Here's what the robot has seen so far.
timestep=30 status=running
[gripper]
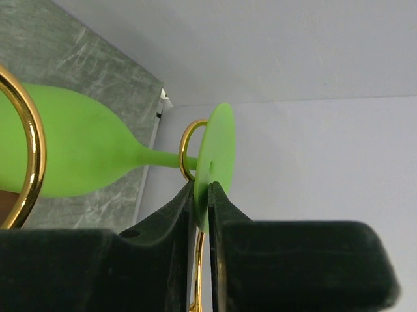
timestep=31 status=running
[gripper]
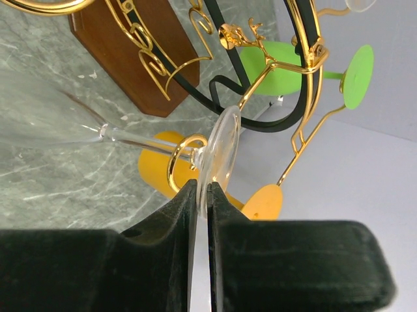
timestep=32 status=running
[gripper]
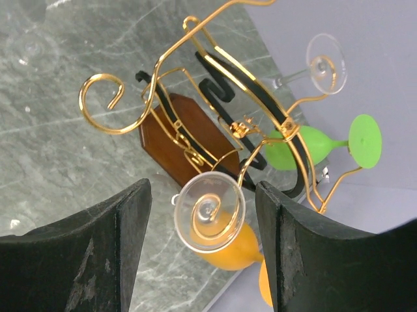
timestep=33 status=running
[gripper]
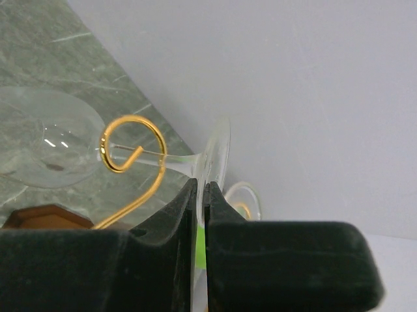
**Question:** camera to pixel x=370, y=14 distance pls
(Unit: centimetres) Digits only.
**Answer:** 24.0

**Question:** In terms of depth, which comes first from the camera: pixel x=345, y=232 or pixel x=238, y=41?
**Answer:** pixel x=345, y=232

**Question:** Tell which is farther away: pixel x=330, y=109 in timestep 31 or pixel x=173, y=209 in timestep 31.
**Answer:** pixel x=330, y=109 in timestep 31

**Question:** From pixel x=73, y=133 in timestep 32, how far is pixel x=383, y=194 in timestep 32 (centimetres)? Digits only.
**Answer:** 63.3

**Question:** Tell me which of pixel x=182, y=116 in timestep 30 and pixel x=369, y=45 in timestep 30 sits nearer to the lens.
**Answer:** pixel x=369, y=45 in timestep 30

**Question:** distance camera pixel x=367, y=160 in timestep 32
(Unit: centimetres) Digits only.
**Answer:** 34.8

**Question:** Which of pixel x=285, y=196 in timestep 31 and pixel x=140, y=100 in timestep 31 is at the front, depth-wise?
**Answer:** pixel x=140, y=100 in timestep 31

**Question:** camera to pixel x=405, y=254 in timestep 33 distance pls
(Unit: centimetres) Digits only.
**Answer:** 44.1

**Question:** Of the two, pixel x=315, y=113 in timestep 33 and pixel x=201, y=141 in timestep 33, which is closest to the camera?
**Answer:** pixel x=315, y=113 in timestep 33

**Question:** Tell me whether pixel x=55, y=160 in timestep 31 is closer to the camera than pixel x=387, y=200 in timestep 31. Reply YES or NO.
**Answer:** YES.

